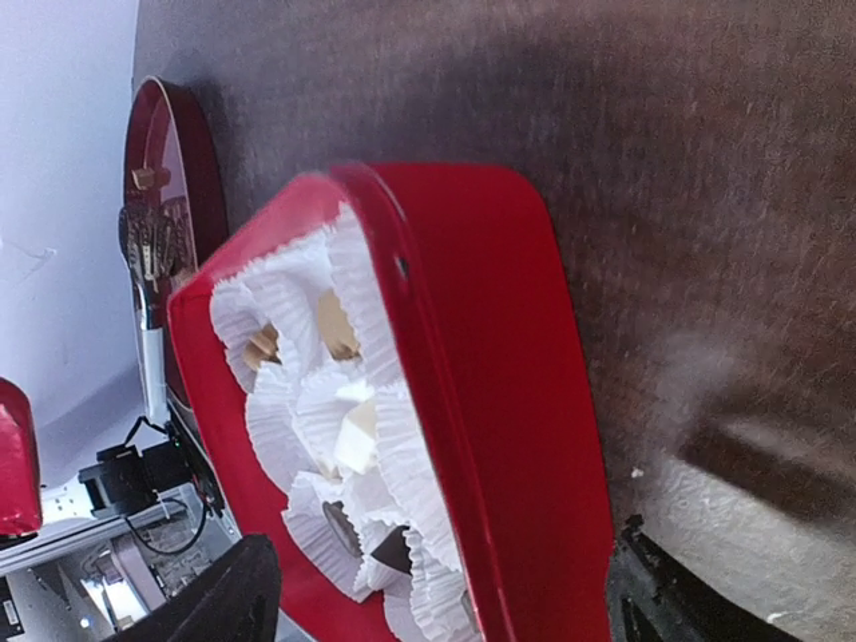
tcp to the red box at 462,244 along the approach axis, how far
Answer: 0.026 metres.
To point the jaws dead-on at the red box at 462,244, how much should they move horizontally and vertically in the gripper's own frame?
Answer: Right: 0.004 metres, up: 0.064 metres.
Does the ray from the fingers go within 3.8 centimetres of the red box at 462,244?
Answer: No.
